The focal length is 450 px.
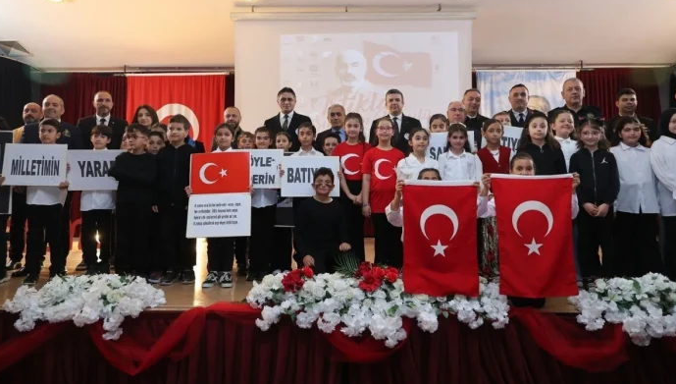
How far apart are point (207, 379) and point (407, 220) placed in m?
1.55

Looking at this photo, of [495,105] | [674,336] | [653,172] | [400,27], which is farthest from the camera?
[495,105]

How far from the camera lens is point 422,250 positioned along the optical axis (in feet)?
9.03

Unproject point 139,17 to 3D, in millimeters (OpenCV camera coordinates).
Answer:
(-2939, -2591, 6675)

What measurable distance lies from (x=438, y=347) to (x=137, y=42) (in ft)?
23.9

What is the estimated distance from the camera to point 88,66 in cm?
888

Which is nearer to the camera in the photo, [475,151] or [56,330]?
[56,330]

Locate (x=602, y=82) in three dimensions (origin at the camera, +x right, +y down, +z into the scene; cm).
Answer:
(523, -215, 880)

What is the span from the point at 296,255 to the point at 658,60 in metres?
8.38

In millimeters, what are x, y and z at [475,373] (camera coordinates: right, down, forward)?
(809, 1068, 2619)

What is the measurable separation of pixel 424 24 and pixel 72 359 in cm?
583

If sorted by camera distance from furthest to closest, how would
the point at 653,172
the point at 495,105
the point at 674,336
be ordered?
the point at 495,105 → the point at 653,172 → the point at 674,336

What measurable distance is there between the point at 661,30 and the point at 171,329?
829cm

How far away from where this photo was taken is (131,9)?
6.41m

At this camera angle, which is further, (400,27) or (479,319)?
(400,27)

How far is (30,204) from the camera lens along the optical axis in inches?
147

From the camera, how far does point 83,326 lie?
2705 millimetres

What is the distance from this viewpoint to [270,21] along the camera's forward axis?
21.3 feet

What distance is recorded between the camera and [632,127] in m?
3.60

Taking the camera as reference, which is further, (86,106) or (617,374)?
(86,106)

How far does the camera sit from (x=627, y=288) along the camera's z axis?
8.77 ft

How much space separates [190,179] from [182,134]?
0.43 m

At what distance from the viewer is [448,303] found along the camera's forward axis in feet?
8.66
